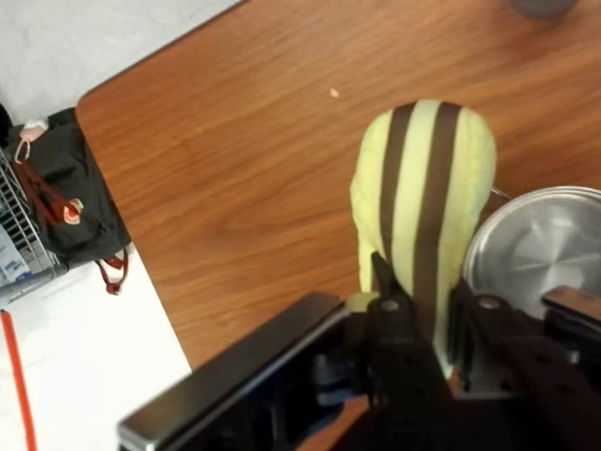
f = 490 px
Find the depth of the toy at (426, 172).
Approx. 155 millimeters
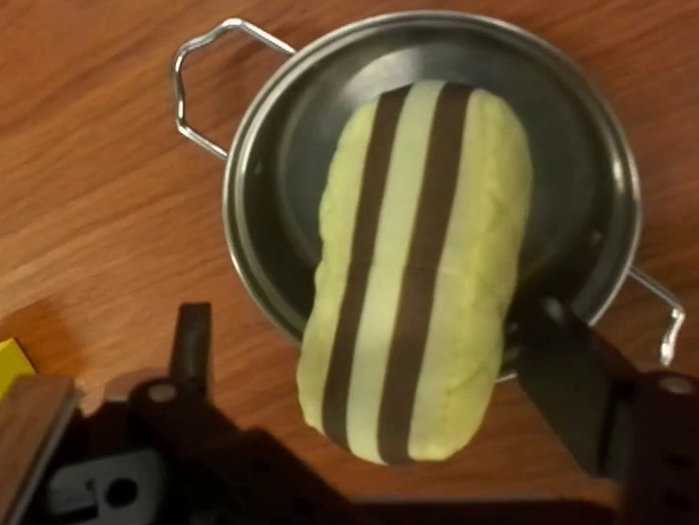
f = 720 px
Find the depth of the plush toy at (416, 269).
Approx. 159 millimeters
